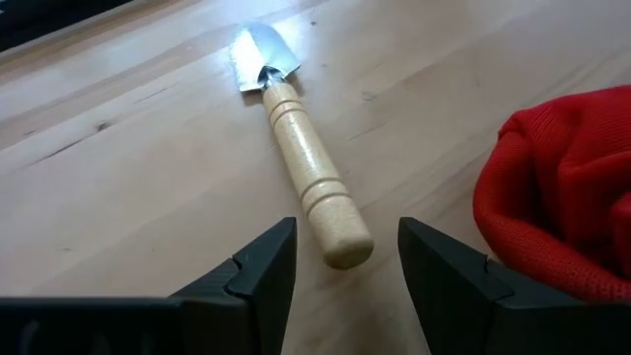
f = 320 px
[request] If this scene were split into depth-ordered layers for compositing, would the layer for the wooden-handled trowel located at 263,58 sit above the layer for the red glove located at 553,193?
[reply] no
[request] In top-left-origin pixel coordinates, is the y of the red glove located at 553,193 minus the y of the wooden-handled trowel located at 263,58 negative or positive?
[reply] positive
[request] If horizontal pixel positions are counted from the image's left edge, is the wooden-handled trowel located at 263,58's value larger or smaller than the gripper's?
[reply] smaller
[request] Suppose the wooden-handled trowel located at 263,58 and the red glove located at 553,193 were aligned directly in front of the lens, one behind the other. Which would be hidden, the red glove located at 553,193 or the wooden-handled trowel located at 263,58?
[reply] the wooden-handled trowel
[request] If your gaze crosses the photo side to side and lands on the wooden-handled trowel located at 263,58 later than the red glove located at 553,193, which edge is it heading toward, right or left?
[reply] left
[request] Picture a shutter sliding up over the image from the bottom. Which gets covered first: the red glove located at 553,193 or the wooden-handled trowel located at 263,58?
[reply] the red glove
